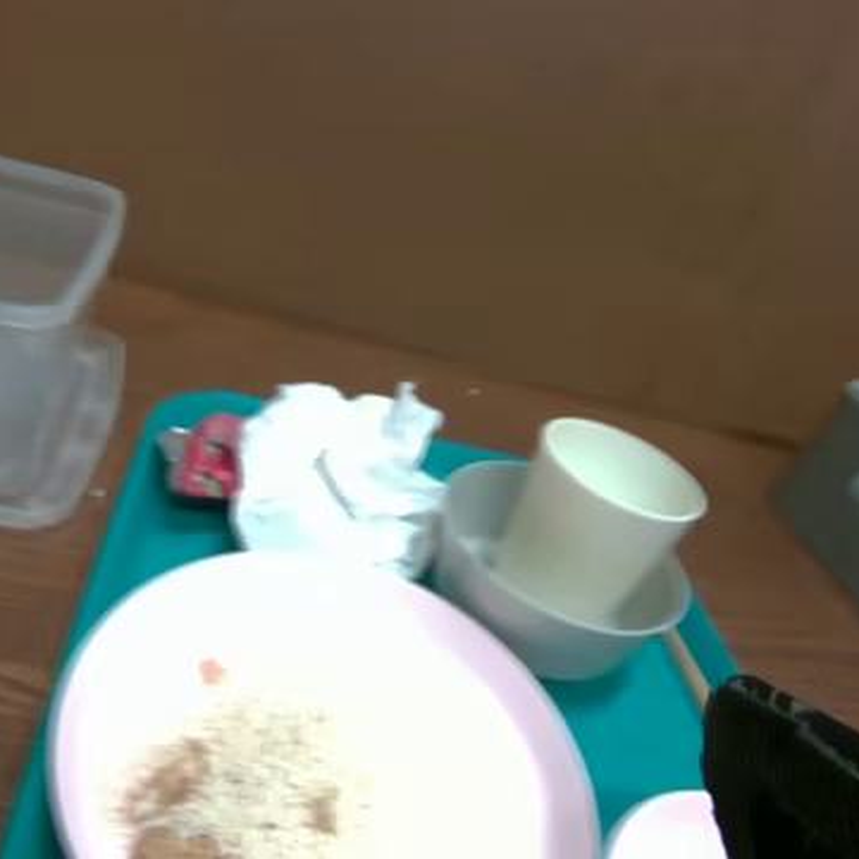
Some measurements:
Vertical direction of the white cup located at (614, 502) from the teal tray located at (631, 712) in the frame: up
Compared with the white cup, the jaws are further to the left in the image.
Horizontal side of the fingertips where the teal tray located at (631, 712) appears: right
